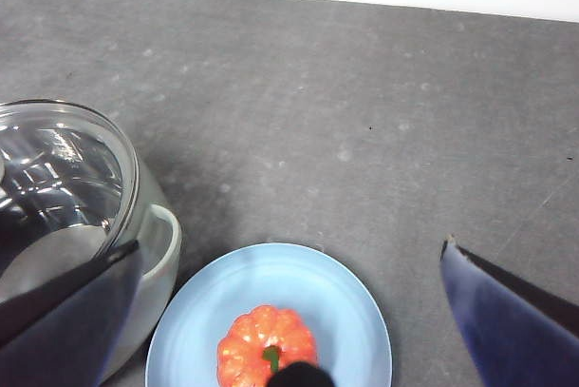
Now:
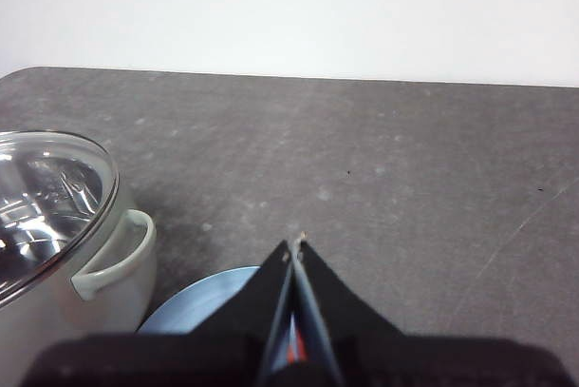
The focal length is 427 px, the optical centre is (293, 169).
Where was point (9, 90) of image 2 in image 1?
[3, 5]
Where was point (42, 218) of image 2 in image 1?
[60, 183]
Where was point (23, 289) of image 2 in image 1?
hidden
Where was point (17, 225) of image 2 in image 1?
[34, 191]
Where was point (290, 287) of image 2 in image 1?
on the gripper
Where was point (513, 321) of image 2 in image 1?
hidden
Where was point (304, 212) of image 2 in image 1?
[323, 175]
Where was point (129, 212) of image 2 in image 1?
[152, 206]
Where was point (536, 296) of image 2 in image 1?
[550, 281]
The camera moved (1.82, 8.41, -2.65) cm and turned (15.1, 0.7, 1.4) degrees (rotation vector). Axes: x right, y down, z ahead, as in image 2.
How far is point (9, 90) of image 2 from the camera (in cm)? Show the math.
Match in image 1: (3, 5)
Lens distortion: small
With the camera's turn undone = (3, 5) rotated by (-15.1, -0.7, -1.4) degrees = (11, 131)
Disparity in y = 131 - 90 = 41 px
Pixels from centre = 131 - 169 = -38 px
Depth = (focal length · move down - pixels from centre · move ahead) / disparity = (427 · 8.41 - (-38) · (-2.65)) / 41 = (3591.07 - 100.7) / 41 = 3490.37 / 41 = 85.1 cm
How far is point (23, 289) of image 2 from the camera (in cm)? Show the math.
Match in image 1: hidden, so can't triangulate
Depth by eye ≈ 26.7 cm
